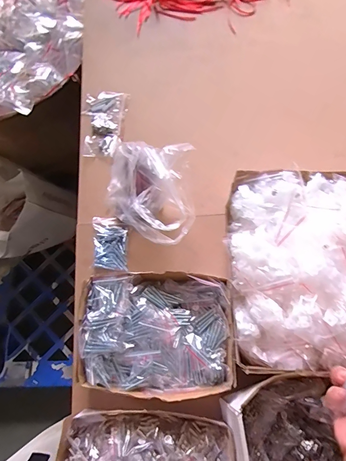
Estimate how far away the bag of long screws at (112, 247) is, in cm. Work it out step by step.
Opposite edges: (110, 217), (110, 271)
True span ≈ 9.2 cm
Apparent span = 271 − 217 = 54 px
Focal length ≈ 320 px
Depth = focal length × true span / apparent span = 320 × 9.2 / 54 = 54.5 cm
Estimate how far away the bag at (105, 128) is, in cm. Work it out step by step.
Opposite edges: (105, 91), (105, 157)
True span ≈ 12.9 cm
Apparent span = 157 − 91 = 66 px
Depth = focal length × true span / apparent span = 320 × 12.9 / 66 = 62.5 cm
